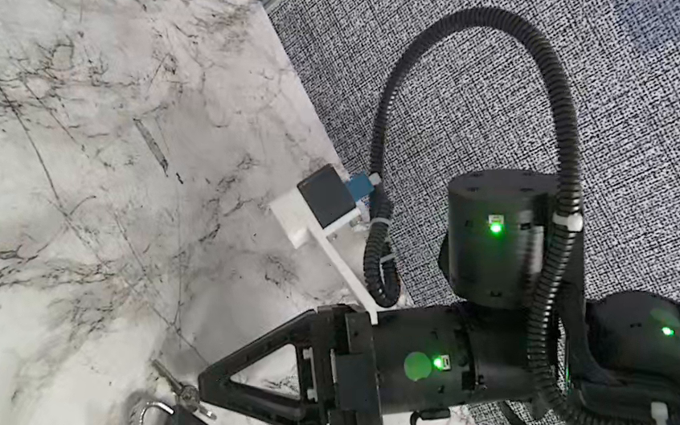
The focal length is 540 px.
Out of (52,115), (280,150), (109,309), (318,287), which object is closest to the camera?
(109,309)

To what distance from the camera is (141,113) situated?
15.72 inches

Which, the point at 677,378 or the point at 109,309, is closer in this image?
the point at 677,378

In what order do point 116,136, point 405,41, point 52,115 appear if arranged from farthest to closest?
1. point 405,41
2. point 116,136
3. point 52,115

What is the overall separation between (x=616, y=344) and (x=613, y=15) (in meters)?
0.40

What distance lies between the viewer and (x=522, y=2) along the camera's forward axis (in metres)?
0.61

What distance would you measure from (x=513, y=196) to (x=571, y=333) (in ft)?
0.24

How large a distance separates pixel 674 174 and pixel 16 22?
0.62 metres

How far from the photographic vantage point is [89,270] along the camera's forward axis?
309mm

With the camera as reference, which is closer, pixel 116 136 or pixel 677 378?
pixel 677 378

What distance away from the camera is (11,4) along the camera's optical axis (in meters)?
0.34

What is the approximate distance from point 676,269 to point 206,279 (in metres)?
0.51

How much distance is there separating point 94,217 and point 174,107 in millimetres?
139

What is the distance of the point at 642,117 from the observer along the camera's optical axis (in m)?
0.59

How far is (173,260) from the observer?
0.37m

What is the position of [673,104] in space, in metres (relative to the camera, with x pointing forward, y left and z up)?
(0.579, -0.335, 0.102)

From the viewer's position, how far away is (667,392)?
0.895 feet

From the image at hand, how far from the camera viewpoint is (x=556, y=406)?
0.954ft

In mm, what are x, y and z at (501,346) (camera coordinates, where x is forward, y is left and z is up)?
(306, -88, -69)

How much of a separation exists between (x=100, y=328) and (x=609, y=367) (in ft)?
0.91

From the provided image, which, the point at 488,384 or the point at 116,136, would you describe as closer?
the point at 488,384

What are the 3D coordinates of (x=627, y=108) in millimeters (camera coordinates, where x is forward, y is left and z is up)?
(594, -298, 102)

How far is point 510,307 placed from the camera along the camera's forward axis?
294 mm
